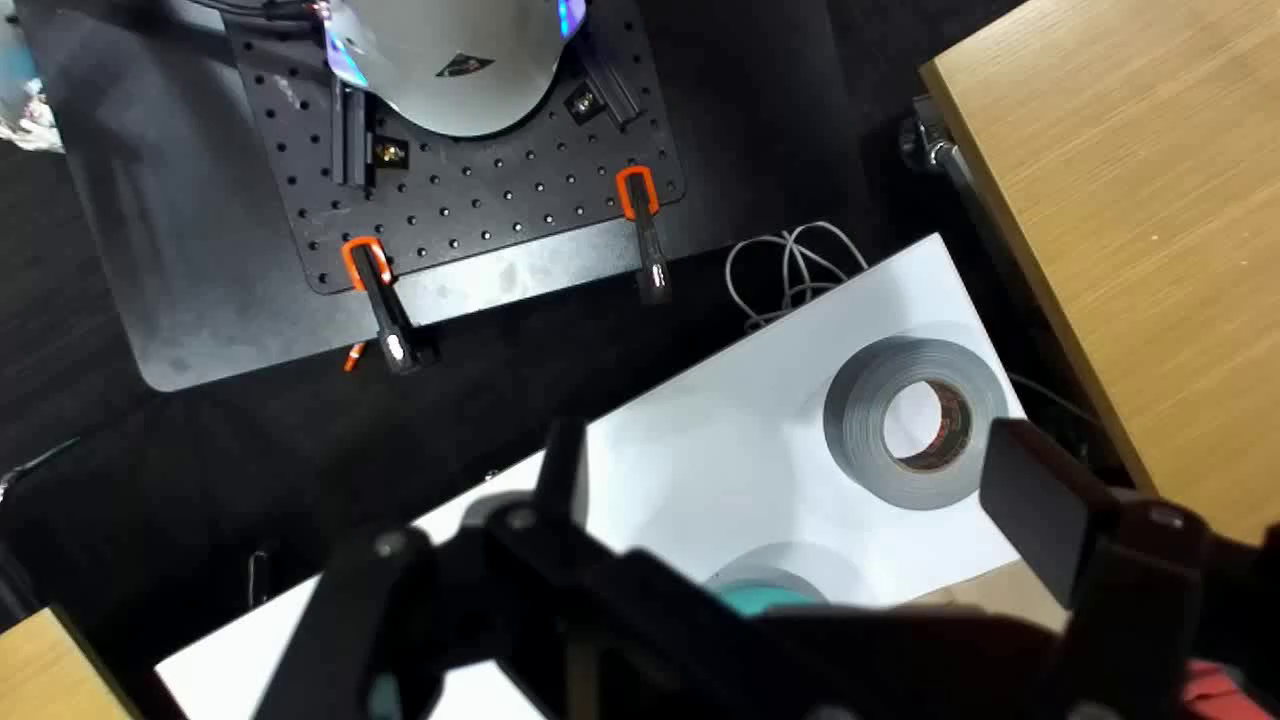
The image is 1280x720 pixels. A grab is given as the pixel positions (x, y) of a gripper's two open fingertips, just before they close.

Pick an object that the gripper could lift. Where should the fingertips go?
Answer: [[362, 313], [412, 297]]

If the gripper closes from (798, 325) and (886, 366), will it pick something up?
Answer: No

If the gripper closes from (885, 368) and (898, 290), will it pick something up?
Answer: No

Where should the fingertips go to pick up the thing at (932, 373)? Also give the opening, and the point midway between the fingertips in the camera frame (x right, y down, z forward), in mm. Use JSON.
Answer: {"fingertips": [[806, 418], [896, 400]], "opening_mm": 81, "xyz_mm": [175, 39, 623]}

